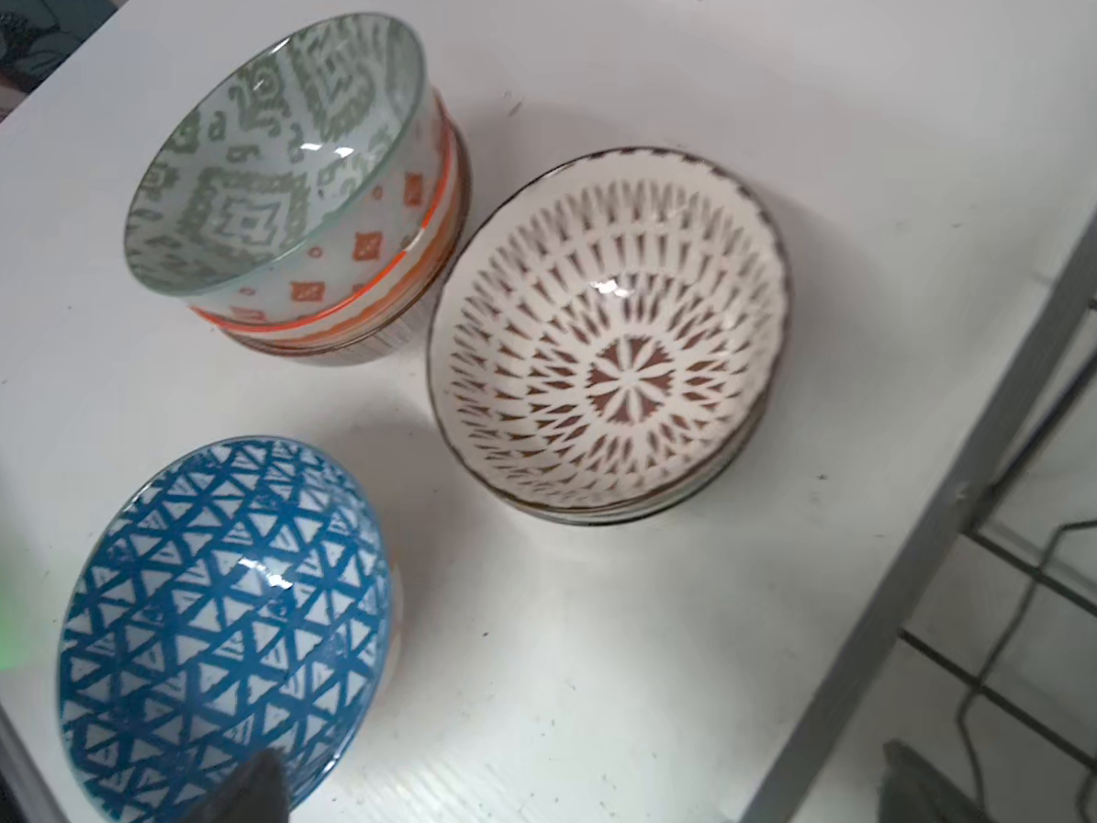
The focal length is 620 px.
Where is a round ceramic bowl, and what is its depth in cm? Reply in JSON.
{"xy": [616, 291], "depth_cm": 23.3}
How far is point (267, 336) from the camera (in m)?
0.205
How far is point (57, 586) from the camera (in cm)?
27.6
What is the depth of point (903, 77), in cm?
28.1
